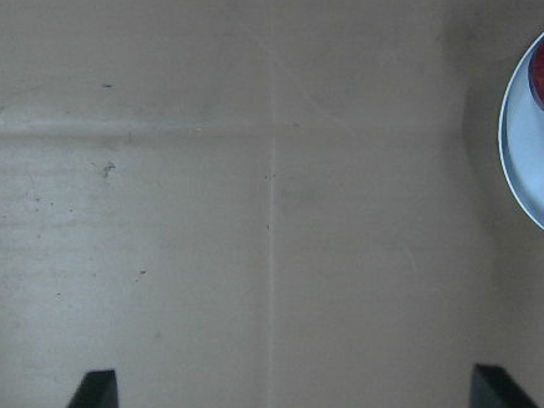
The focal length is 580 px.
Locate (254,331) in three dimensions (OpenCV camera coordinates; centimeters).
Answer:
(-1.4, 9.8, 45.1)

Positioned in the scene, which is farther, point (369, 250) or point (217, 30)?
point (369, 250)

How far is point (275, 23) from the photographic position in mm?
406

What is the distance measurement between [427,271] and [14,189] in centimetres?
31.6

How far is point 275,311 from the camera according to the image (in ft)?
1.471

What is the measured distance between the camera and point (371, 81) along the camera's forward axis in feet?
1.365

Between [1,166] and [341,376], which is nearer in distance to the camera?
[1,166]

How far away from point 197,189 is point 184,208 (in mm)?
17

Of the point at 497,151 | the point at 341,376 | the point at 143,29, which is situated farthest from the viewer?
the point at 341,376

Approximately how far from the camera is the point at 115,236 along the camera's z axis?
43.2 cm

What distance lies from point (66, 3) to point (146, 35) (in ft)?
0.198

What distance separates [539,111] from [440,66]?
3.01 inches

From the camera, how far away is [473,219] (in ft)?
1.442

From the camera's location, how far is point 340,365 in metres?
0.459

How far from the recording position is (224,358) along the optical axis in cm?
45.4

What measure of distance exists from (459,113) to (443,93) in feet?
0.062

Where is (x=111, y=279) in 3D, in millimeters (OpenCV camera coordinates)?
(-122, 57, 438)

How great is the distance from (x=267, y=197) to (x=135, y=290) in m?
0.124

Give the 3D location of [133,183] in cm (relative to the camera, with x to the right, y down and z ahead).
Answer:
(-10.2, -1.5, 42.4)

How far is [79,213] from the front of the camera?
1.401 ft

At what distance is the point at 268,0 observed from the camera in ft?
1.320

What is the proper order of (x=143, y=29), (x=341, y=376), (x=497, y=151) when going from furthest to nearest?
(x=341, y=376)
(x=497, y=151)
(x=143, y=29)

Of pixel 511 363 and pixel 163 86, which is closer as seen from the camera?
pixel 163 86
